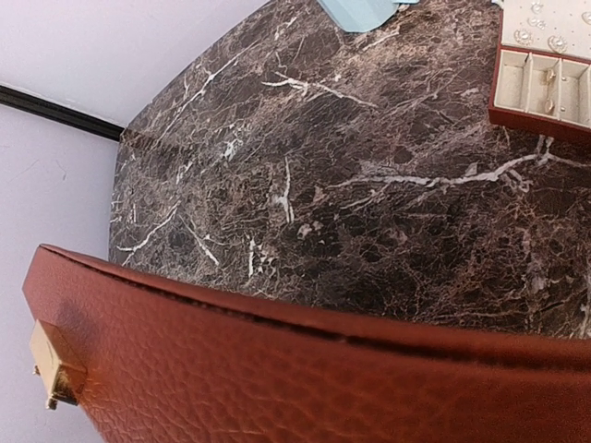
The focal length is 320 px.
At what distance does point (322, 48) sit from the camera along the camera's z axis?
1.053ft

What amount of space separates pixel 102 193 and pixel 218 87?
1.408 feet

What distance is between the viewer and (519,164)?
183 mm

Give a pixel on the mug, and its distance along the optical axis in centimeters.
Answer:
[355, 12], 26.2 centimeters

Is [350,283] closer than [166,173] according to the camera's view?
Yes

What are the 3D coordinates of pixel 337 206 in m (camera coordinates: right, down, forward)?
(0.045, -0.014, 0.276)

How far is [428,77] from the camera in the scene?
0.781 feet

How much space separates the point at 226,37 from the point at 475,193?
0.451 meters

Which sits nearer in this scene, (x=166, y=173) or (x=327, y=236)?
(x=327, y=236)

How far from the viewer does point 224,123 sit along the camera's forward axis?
40.6 cm

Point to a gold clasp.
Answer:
[51, 374]

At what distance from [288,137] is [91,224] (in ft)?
1.787

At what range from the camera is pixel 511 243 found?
0.181 m

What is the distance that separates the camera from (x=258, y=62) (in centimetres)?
38.9

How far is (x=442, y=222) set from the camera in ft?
0.706

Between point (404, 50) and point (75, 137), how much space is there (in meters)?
0.730

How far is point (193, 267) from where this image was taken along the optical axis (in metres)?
0.389

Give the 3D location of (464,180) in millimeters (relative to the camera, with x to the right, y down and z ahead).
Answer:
(132, -31, 209)

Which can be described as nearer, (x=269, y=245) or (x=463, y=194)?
(x=463, y=194)
